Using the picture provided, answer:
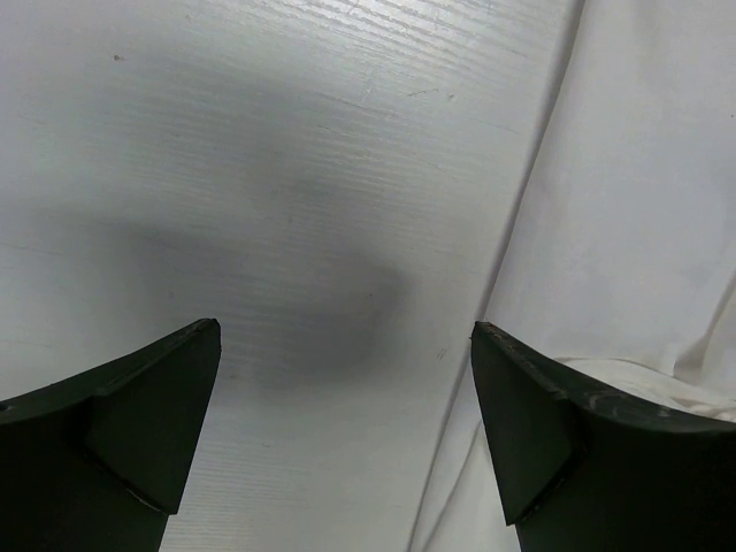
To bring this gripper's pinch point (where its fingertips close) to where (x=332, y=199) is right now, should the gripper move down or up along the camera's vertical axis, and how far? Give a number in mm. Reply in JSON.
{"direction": "up", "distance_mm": 48}

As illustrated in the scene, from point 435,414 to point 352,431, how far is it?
0.142 feet

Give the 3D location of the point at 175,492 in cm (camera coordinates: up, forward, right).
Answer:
(-5.5, 11.6, -4.8)

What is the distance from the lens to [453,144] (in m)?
0.169

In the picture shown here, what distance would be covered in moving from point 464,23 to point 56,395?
15.7 cm

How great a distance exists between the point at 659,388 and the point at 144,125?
0.854 feet

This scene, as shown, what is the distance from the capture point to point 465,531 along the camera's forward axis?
27.4cm

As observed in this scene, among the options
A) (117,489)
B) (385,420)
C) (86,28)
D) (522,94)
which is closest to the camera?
(117,489)

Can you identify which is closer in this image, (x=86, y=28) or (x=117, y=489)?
(x=117, y=489)

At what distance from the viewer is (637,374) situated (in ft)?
0.735

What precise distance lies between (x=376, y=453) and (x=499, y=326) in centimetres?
9.5

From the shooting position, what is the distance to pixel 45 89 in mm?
143

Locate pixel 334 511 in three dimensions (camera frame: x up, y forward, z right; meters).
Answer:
(-0.131, 0.255, -0.014)

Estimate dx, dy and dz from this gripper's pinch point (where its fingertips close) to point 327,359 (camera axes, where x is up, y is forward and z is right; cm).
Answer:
(-1.9, 5.7, -0.9)

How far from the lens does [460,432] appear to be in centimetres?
23.6

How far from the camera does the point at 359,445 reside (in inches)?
9.22

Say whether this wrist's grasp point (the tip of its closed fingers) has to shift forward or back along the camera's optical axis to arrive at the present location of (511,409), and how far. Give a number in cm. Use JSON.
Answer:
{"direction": "back", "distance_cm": 4.0}

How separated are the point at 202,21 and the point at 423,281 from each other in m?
0.125

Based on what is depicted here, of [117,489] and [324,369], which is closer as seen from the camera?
[117,489]

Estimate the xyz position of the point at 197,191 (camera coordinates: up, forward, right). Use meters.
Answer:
(0.033, 0.165, -0.059)

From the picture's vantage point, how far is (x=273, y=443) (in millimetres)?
226

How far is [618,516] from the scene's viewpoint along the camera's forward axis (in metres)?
0.067

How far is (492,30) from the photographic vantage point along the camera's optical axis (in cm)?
15.3

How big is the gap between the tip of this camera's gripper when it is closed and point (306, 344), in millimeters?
56

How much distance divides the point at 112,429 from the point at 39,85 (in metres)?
0.120

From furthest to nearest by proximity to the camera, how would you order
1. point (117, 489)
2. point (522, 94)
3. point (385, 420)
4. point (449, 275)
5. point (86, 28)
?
point (385, 420) → point (449, 275) → point (522, 94) → point (86, 28) → point (117, 489)

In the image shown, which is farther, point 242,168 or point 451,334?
point 451,334
